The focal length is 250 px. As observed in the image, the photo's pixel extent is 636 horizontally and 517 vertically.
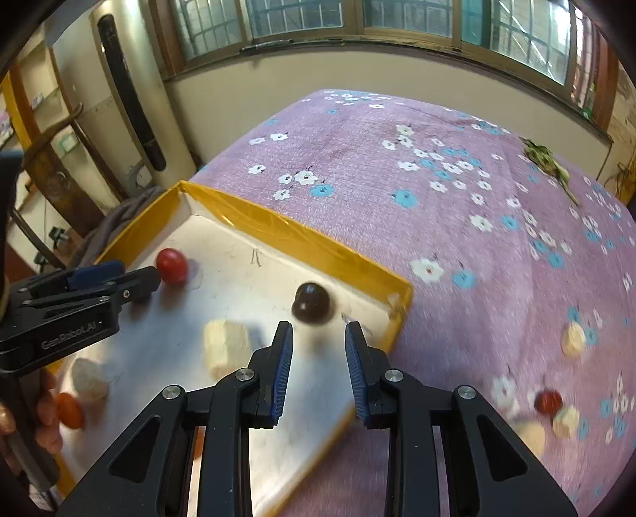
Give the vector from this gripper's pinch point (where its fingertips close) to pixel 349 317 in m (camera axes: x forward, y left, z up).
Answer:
(0.032, -0.021, 0.001)

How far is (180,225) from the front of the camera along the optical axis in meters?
0.225

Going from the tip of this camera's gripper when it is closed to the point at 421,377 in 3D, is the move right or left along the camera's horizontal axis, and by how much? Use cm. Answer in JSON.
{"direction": "right", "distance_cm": 6.6}

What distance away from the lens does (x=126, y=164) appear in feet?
4.167

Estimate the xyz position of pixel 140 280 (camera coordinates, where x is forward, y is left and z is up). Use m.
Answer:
(0.148, 0.131, -0.011)

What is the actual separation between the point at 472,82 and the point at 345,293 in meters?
1.110

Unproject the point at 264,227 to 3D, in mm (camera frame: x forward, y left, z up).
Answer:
(180, 39, 28)

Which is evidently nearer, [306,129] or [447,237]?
[447,237]

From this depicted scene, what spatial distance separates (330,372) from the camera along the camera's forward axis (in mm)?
141

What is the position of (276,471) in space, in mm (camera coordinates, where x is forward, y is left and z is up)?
(106, 24, -123)

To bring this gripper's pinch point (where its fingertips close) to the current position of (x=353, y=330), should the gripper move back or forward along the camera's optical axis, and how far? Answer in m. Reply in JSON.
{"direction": "back", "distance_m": 0.023}

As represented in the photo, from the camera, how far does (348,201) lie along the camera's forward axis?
9.04 inches

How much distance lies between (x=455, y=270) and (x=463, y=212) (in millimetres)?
76

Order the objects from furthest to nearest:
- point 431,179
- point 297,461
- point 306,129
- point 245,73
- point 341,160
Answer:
point 245,73 → point 306,129 → point 341,160 → point 431,179 → point 297,461

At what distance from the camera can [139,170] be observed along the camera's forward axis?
1.389 m

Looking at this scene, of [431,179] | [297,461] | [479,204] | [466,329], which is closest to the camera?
[297,461]

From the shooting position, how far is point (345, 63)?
2.713 feet

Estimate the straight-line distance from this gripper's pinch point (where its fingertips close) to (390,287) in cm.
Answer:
5.0

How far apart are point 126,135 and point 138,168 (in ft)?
0.972

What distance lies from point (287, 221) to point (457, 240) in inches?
5.83

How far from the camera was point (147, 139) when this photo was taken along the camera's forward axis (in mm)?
1166

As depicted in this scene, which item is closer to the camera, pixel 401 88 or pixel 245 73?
pixel 401 88

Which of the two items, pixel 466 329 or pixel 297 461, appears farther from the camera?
pixel 466 329

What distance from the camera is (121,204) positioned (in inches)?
24.22

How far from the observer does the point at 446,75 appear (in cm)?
67.7

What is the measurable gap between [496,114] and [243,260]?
117.0cm

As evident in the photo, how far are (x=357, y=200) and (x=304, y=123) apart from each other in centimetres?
20.3
